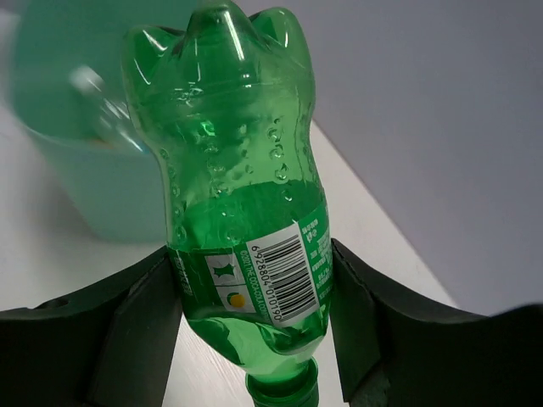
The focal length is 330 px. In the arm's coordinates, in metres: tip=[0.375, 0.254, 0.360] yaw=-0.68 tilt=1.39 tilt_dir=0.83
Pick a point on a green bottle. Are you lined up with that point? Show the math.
Green bottle: pixel (221, 91)
Spot straight below the gripper: (257, 245)
Error right in the image ≈ -0.029 m
Error up in the image ≈ 0.019 m
Image right, in the arm's axes = (cos(yaw), sin(yaw)) = (cos(-0.68), sin(-0.68)) = (0.778, -0.629)
Image up, in the arm's axes = (-sin(yaw), cos(yaw)) = (0.629, 0.778)
Move = error right * image right + error up * image up = -0.029 * (0.778, -0.629) + 0.019 * (0.629, 0.778) = (-0.011, 0.033) m
Target = tip + move = (0.375, 0.254) + (-0.011, 0.033) = (0.364, 0.287) m
Distance to move = sqrt((-0.011)^2 + 0.033^2) = 0.035 m
Lined up (within 0.02 m)? 0.035 >= 0.02, so no
